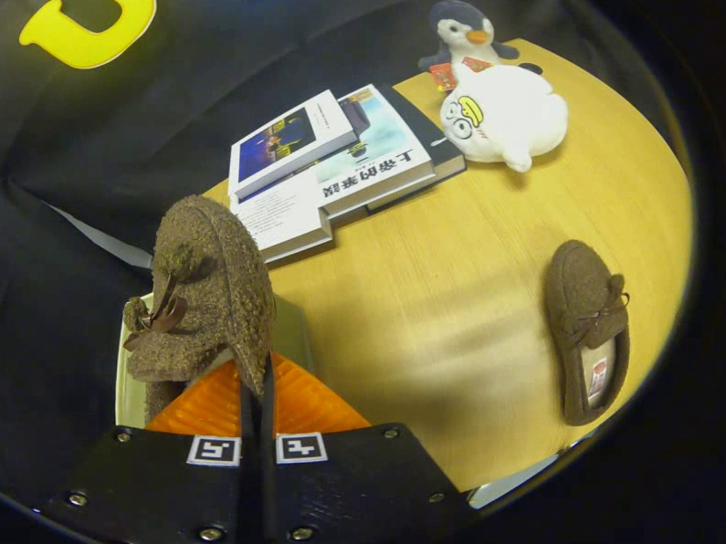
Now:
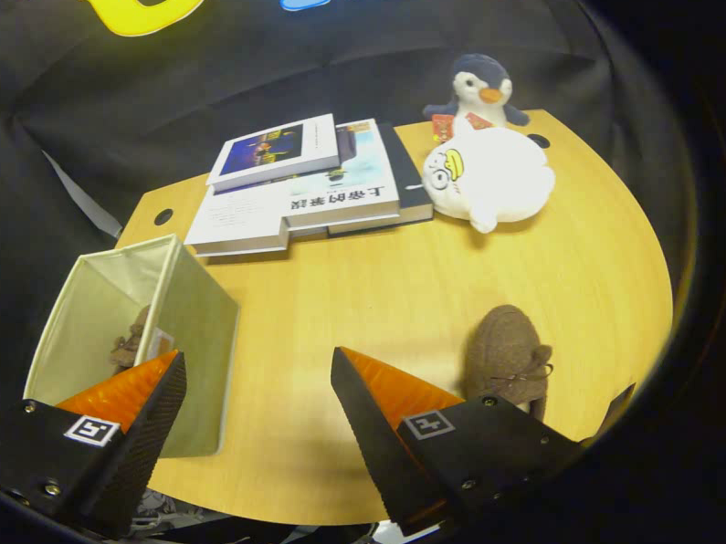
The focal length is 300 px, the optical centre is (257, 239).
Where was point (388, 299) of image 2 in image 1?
[453, 264]
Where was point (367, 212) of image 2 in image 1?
[403, 179]
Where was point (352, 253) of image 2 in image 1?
[400, 225]
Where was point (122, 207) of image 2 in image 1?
[149, 238]
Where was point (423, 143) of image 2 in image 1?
[428, 96]
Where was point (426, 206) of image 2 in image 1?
[457, 158]
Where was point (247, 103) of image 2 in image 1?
[237, 102]
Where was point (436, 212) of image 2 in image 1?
[468, 161]
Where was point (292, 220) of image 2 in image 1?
[330, 207]
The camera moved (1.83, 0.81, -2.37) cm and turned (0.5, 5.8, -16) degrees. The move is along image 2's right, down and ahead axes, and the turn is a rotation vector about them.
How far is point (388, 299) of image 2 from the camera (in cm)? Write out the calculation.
Match in image 1: (453, 264)
Lens distortion: too large to triangulate
Depth by eye ≈ 34.7 cm
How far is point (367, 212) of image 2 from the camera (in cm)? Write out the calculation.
Match in image 1: (403, 179)
Lens distortion: too large to triangulate
Depth by eye ≈ 38.5 cm
